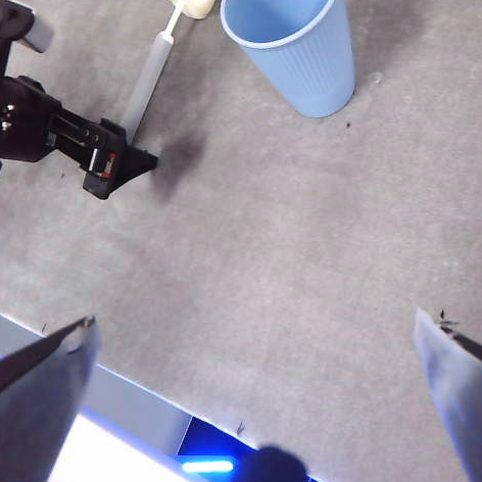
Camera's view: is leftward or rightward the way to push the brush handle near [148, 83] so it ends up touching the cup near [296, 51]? rightward
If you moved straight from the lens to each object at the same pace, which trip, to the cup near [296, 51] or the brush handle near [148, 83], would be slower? the brush handle
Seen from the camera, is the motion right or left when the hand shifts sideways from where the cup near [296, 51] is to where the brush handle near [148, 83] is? left
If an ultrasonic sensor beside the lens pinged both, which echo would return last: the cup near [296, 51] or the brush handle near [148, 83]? the brush handle
